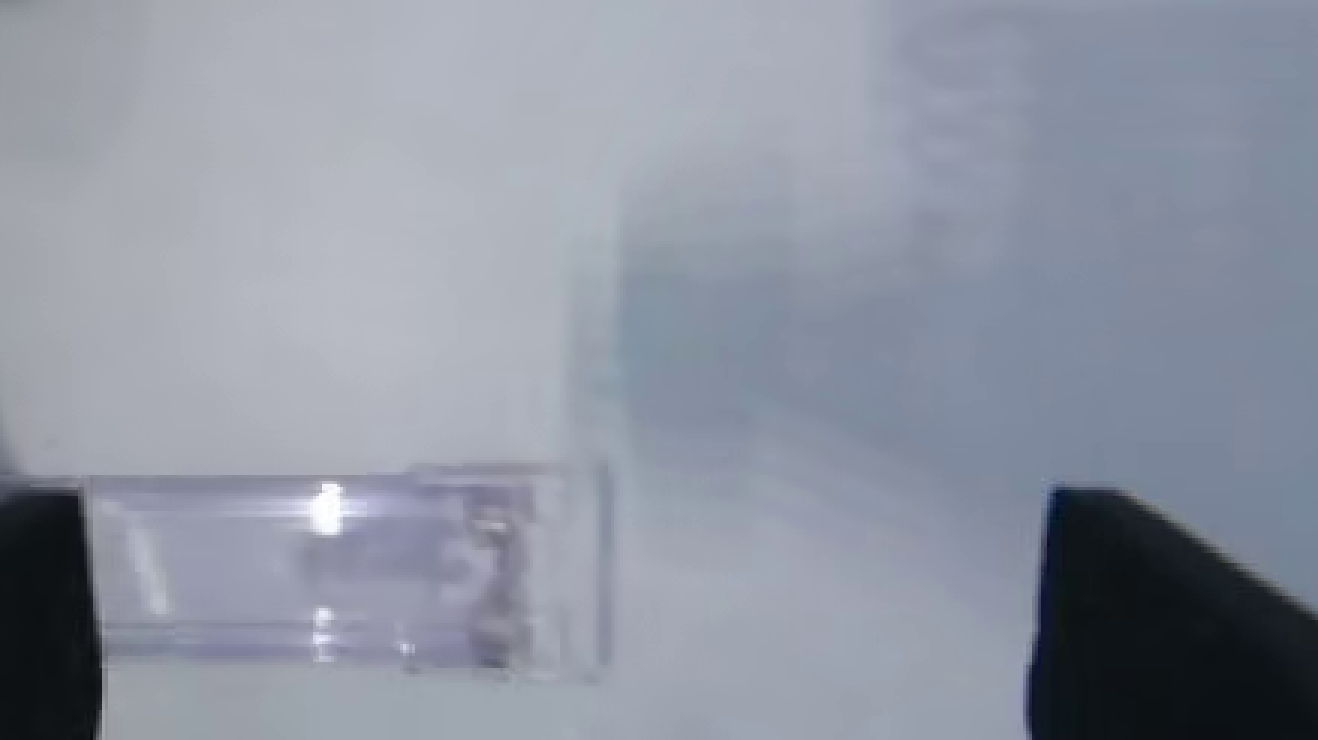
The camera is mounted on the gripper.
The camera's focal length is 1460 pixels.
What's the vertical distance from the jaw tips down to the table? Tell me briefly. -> The drop is 14.4 cm.
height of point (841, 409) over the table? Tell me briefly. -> It's 0.0 cm up.
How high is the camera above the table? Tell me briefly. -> It's 26.3 cm up.
